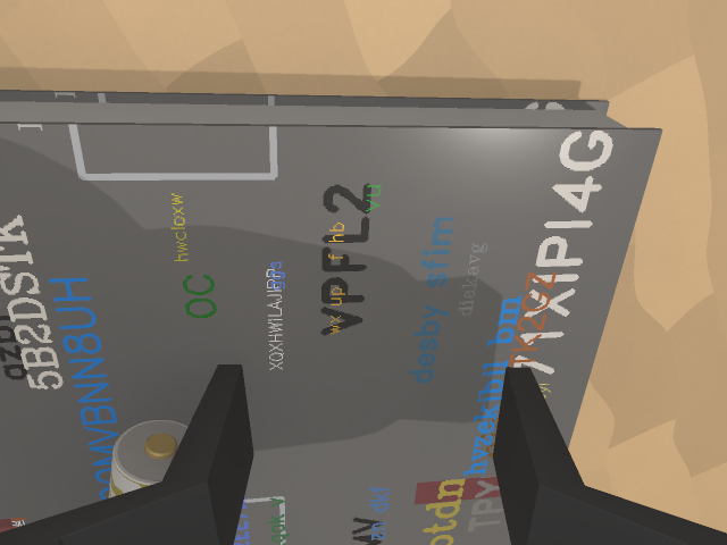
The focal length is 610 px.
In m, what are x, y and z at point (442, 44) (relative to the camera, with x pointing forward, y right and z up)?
(0.098, 0.013, 0.037)

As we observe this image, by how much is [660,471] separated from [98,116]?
0.518ft

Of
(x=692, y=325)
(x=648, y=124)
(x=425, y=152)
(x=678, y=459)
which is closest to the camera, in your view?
(x=425, y=152)

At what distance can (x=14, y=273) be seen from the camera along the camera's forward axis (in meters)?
0.089

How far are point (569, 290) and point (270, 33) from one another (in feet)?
0.212

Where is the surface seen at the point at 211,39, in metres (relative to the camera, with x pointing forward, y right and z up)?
(0.093, -0.023, 0.035)

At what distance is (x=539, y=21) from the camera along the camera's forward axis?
99 millimetres

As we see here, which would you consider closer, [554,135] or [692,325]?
[554,135]

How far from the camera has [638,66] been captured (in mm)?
105

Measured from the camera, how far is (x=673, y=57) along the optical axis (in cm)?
10.5

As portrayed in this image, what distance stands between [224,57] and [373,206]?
0.033m

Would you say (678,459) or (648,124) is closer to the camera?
(648,124)

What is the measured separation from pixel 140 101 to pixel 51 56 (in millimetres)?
13

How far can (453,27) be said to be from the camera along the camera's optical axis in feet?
0.319

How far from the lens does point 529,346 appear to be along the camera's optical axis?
0.360ft

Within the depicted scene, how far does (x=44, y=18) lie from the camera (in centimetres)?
8.9

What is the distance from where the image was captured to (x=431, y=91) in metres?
0.102

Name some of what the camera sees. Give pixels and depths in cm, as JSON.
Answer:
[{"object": "book", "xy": [253, 269], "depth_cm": 9.4}]
